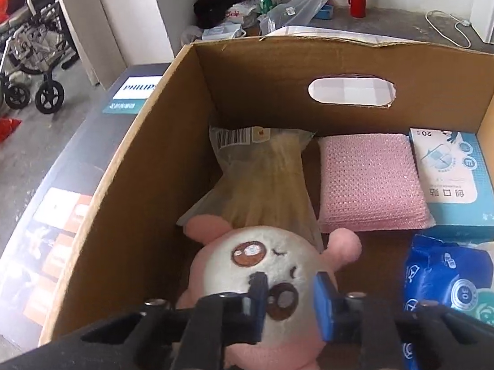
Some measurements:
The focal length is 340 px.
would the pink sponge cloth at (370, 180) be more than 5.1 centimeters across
Yes.
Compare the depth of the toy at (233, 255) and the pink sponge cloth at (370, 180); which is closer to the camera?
The toy.
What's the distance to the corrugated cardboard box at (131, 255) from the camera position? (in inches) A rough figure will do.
Approx. 8 inches.
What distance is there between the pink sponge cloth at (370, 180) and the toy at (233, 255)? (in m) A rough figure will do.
Approx. 0.13 meters.
